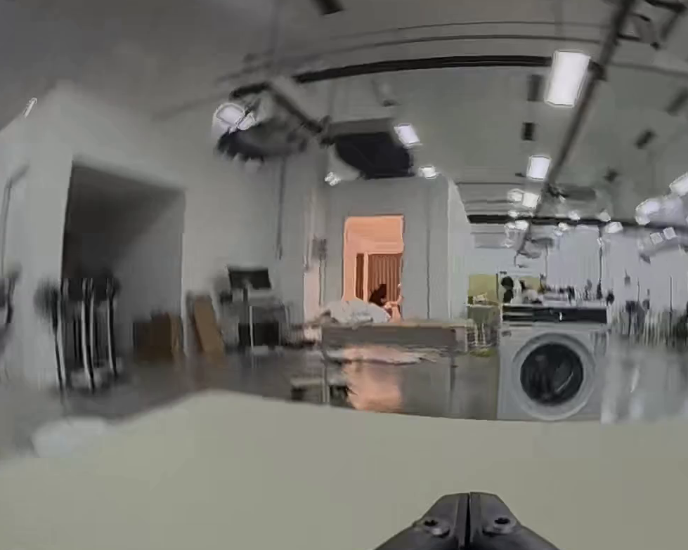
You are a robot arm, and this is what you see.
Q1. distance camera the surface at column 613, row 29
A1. ~293cm.

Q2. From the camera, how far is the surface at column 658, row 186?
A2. ~658cm.

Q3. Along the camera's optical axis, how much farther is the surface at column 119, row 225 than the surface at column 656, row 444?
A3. ~543cm.

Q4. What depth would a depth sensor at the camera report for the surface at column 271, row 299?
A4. ~661cm.

